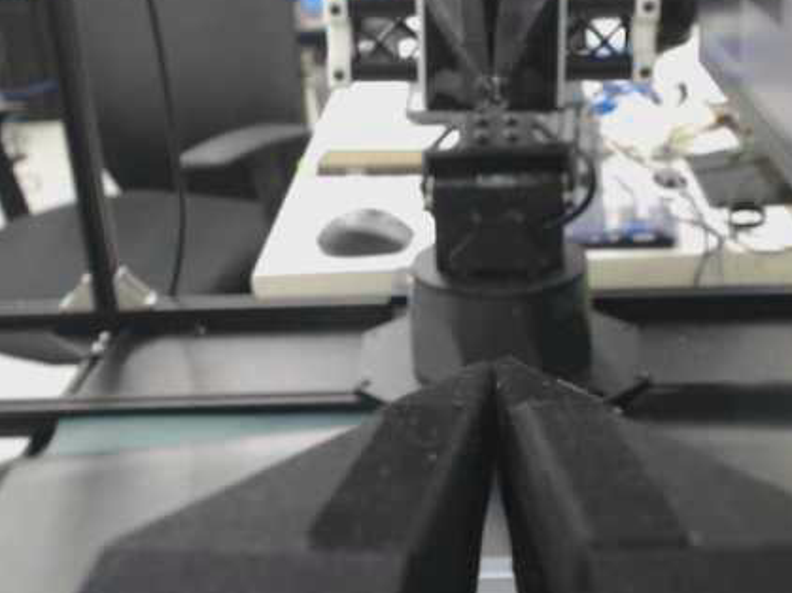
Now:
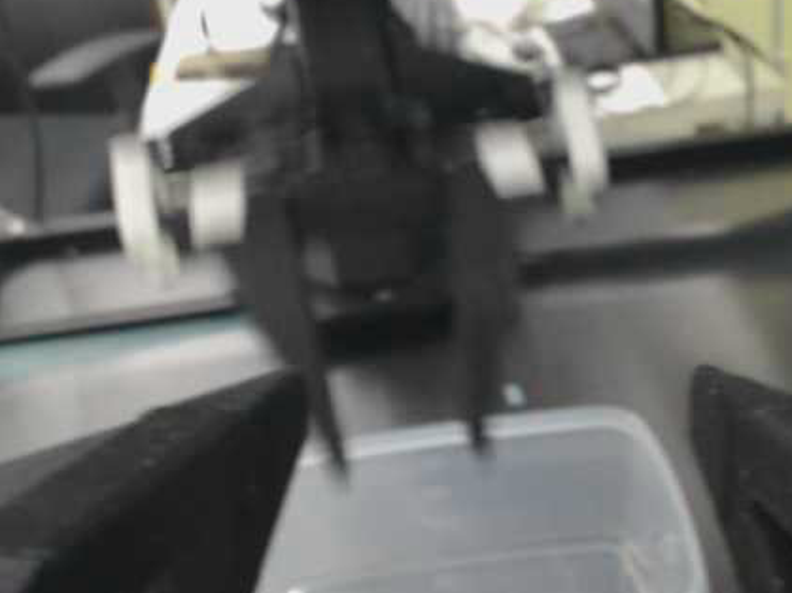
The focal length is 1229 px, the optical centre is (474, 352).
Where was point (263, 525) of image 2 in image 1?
on the gripper
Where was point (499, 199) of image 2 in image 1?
moved
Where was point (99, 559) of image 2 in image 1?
on the gripper
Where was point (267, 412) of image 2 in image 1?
on the gripper
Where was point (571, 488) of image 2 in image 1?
out of view
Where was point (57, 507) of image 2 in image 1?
on the gripper
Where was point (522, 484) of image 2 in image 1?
out of view
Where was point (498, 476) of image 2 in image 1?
out of view
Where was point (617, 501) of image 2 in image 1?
out of view
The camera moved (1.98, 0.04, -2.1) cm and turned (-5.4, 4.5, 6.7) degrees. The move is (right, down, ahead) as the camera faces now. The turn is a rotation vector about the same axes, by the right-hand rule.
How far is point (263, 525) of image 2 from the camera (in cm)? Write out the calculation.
In image 1: it moves with the camera, so can't triangulate
Depth by eye ~ 13.7 cm
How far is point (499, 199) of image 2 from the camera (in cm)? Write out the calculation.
In image 1: it moved, so can't triangulate
Depth by eye ~ 35.3 cm
